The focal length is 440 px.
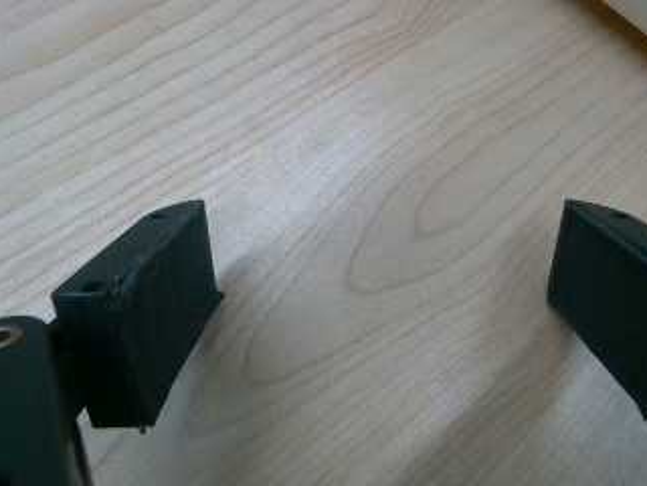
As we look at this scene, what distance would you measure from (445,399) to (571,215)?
4.8cm

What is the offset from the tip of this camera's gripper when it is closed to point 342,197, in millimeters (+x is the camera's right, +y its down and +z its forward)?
(-8, -7, 9)

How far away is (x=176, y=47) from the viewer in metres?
0.14

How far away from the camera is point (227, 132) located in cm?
12.5

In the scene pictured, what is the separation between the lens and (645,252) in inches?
2.67

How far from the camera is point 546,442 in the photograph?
0.09 metres

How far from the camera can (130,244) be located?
76 millimetres

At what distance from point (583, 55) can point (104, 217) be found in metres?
0.15

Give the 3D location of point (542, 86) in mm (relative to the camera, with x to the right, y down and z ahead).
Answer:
(66, -47, 127)

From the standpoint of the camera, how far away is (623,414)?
9.1 cm

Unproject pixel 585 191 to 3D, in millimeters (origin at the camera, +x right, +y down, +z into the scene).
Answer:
(71, -14, 113)

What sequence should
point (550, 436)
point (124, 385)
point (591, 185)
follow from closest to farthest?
point (124, 385), point (550, 436), point (591, 185)

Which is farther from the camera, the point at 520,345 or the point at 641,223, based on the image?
the point at 520,345

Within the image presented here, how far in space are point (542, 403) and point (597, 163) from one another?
0.223 feet

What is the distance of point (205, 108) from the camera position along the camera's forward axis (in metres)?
0.13

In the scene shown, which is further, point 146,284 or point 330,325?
point 330,325

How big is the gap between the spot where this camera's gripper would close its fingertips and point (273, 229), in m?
0.03

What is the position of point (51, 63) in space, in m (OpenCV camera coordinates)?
(-0.081, -0.054, 0.138)

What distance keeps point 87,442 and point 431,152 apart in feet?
0.35

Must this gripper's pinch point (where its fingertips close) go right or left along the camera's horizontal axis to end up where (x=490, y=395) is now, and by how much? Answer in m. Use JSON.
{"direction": "right", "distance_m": 0.024}

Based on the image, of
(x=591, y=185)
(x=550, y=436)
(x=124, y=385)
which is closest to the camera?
(x=124, y=385)

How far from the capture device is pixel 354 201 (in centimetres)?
11.5

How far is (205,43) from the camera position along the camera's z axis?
0.454ft

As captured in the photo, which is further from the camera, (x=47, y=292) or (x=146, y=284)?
(x=47, y=292)

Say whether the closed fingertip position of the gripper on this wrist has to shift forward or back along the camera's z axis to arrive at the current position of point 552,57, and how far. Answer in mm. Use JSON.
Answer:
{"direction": "forward", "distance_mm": 24}

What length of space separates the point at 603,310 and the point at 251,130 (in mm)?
97
